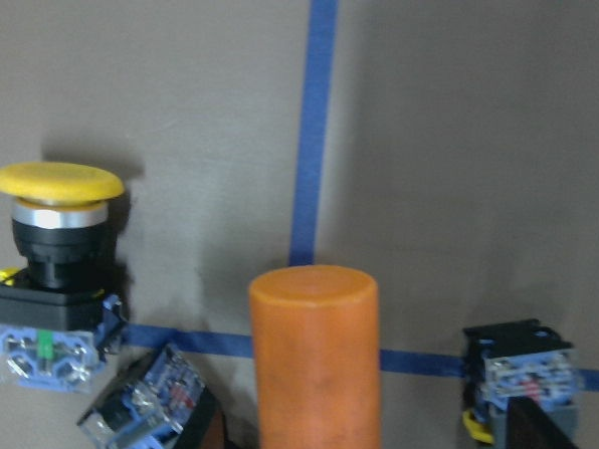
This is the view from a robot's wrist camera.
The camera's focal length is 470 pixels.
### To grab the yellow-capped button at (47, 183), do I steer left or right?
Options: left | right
left

